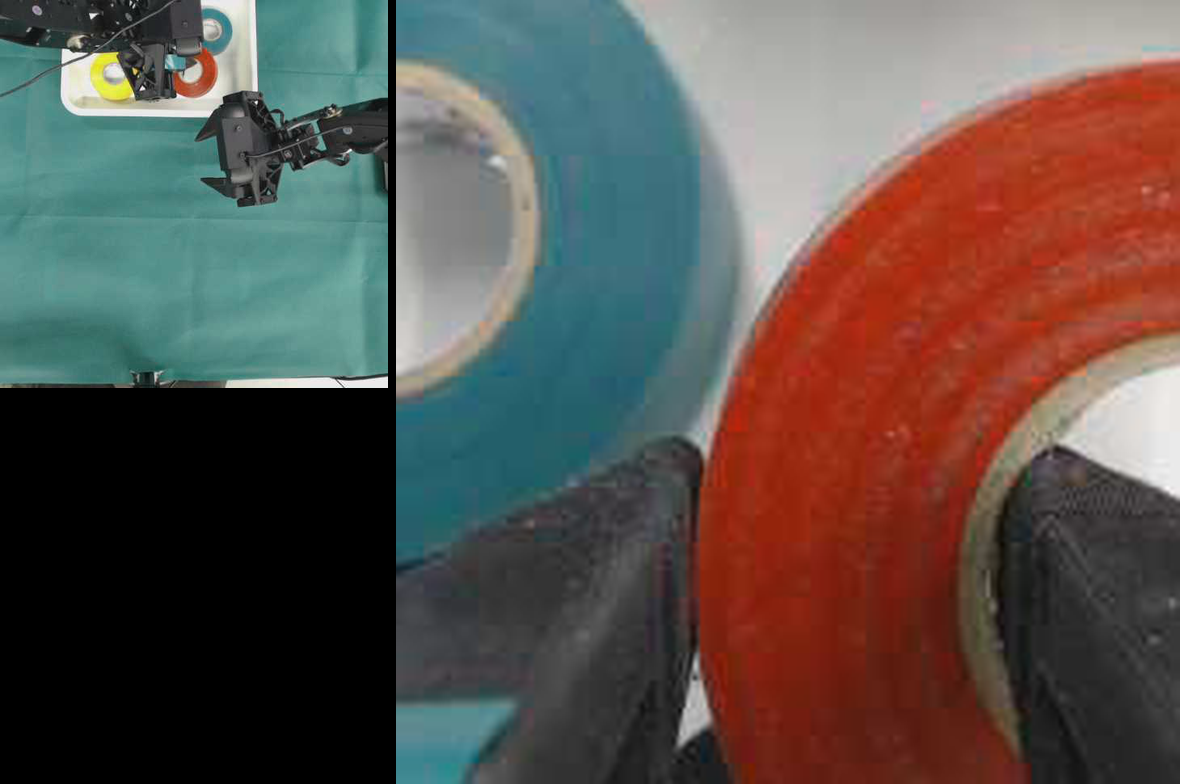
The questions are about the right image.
How far is the point at 656,412 from where the picture was taken (mm)? A rough figure will do.
Answer:
209mm
How far from the camera would you say the point at 1015,322 is (mm)? A rough figure will do.
Answer:
142mm
How much distance separates the camera from the point at 1019,246 (mm)? A rough figure will do.
Answer:
142mm
